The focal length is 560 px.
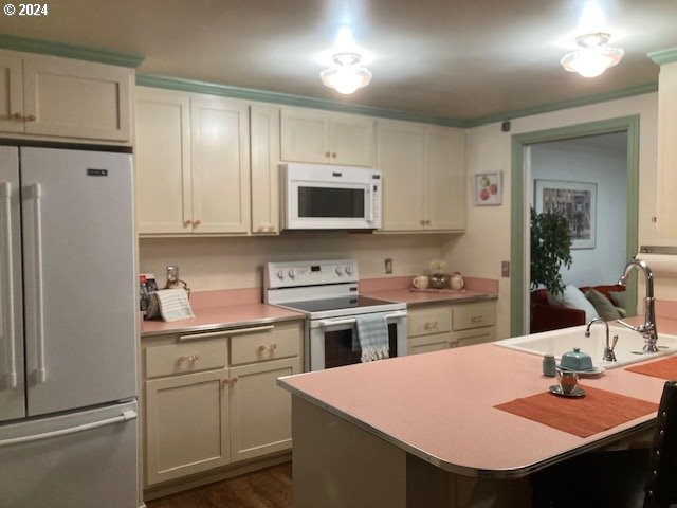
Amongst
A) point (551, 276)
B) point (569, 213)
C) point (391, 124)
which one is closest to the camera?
point (391, 124)

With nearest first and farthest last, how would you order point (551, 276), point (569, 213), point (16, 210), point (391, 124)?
point (16, 210), point (391, 124), point (551, 276), point (569, 213)

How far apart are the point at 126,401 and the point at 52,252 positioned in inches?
29.8

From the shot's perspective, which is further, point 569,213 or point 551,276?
point 569,213

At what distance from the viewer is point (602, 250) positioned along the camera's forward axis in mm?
6371

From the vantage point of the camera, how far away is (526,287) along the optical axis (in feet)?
13.4

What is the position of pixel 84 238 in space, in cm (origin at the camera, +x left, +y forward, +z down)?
(109, 241, -7)

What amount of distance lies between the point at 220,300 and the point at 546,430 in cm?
248

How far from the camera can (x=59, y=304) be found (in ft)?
7.76

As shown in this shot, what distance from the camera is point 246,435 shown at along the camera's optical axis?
3.06 m

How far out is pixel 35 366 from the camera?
2312 mm

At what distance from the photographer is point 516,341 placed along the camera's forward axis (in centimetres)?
246

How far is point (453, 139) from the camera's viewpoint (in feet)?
14.1

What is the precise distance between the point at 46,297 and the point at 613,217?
19.7ft

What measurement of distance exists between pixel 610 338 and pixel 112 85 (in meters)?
2.58

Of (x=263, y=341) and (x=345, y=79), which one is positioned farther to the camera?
(x=263, y=341)

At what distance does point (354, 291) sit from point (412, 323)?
0.54 meters

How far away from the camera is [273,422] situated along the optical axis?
10.3 ft

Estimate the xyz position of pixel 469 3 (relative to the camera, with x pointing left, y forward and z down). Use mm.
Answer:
(-478, 2053, -916)

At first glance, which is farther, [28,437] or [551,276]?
[551,276]

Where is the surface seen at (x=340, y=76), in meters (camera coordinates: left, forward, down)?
(-0.01, 2.59, -0.82)

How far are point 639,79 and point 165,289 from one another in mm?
2946

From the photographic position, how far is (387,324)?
3.50 meters
